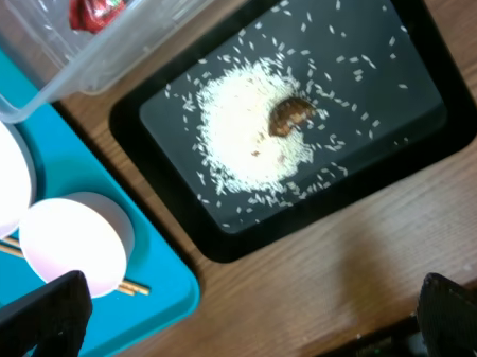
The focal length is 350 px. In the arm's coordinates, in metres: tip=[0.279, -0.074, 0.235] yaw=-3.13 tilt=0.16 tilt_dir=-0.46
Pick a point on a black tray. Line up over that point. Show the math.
Black tray: at (430, 135)
Going straight down, the gripper lands at: (290, 118)
Error right in the picture: about 0.124 m
Error up in the picture: about -0.013 m
Picture right, in the arm's axes = (cos(yaw), sin(yaw)) = (cos(-3.13), sin(-3.13)) = (-1.000, -0.012)
Picture up, in the arm's axes = (-sin(yaw), cos(yaw)) = (0.012, -1.000)
Move = error right * picture right + error up * picture up = 0.124 * (-1.000, -0.012) + (-0.013) * (0.012, -1.000) = (-0.124, 0.012) m
Goal = tip + move = (0.279, -0.074) + (-0.124, 0.012) = (0.155, -0.062) m
Length of the move = sqrt((-0.124)^2 + 0.012^2) = 0.125 m
Already lined up (within 0.02 m)? 0.125 >= 0.02, so no
